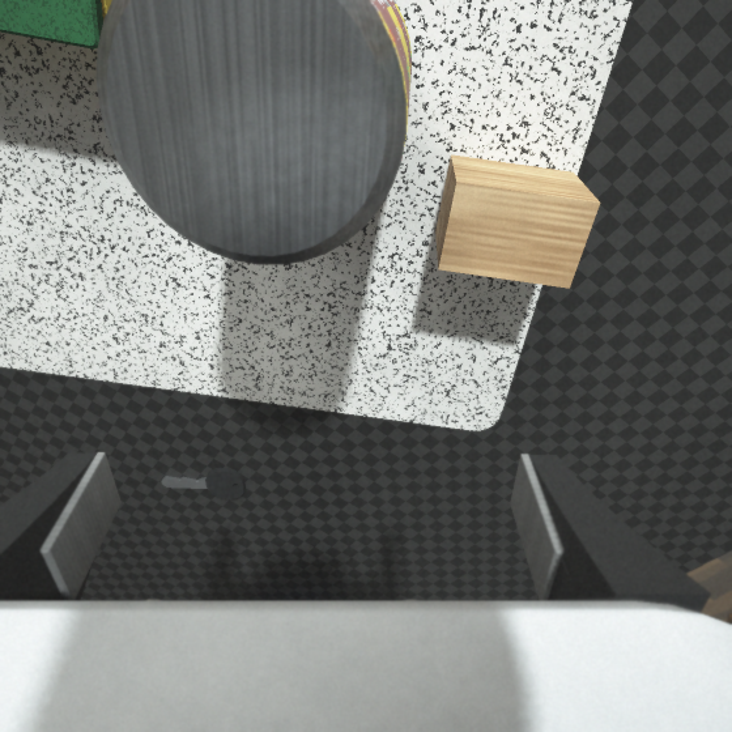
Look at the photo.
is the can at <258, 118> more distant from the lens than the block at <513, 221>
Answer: no
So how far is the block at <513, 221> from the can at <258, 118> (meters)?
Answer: Approximately 0.12 meters.
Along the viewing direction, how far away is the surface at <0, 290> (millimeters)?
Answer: 285 millimeters or so.
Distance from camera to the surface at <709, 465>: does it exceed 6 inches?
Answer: yes
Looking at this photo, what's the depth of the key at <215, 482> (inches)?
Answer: The camera is 14 inches from the key at <215, 482>.
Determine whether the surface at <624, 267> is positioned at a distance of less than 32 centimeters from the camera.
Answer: yes
